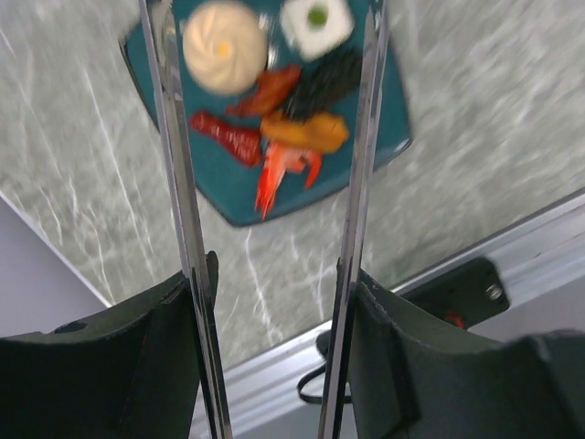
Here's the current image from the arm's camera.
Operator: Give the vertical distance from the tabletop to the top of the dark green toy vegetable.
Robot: 3.5 centimeters
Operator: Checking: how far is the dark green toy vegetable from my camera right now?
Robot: 25.9 centimeters
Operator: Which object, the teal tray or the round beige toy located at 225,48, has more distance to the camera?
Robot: the teal tray
